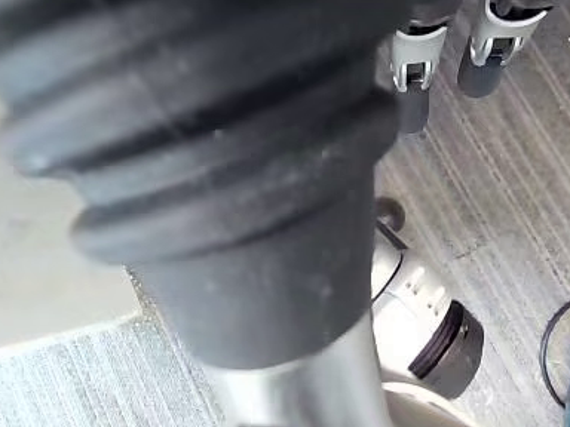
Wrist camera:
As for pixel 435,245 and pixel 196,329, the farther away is pixel 435,245.
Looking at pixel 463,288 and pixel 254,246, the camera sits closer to pixel 254,246.
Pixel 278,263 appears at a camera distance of 0.063 metres.
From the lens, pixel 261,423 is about 0.078 metres away.
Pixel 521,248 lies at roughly 0.583 metres from the camera.
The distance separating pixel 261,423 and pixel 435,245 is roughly 0.560 metres.
